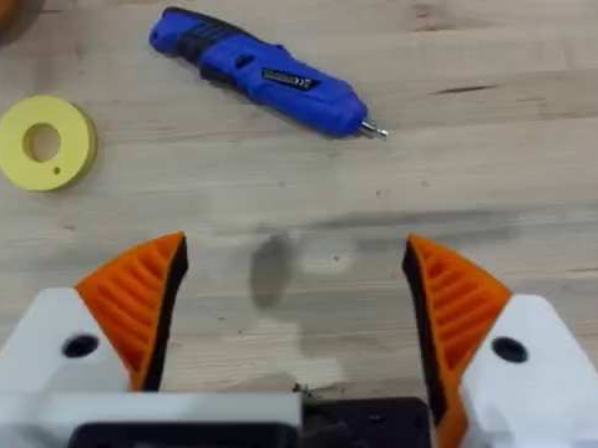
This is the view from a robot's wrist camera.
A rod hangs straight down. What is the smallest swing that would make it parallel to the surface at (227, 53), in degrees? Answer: 82 degrees
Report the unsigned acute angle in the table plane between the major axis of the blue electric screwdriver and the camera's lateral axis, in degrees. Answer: 29 degrees
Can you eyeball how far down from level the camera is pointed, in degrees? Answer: 88 degrees
